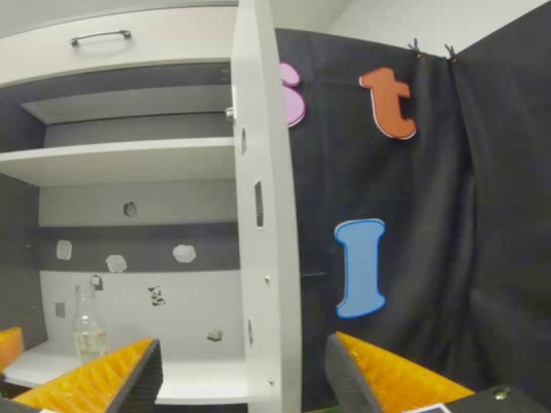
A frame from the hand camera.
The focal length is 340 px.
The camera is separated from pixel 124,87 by 21.2 inches.
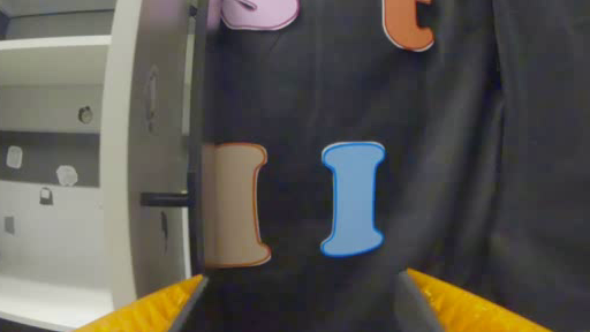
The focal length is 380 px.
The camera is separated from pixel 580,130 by 27.4 inches.
